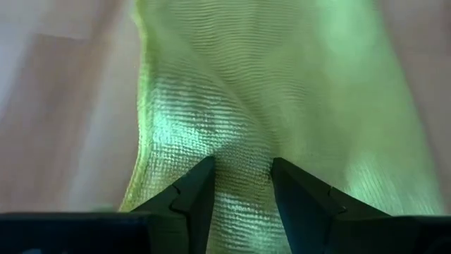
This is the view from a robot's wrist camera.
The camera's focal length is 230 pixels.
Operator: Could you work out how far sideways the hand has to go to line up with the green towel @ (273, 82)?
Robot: Close to 1.4 cm right.
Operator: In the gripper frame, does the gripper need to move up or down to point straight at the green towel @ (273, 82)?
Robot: You'd move up.
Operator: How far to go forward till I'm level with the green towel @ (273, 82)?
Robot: Something like 2.6 cm.
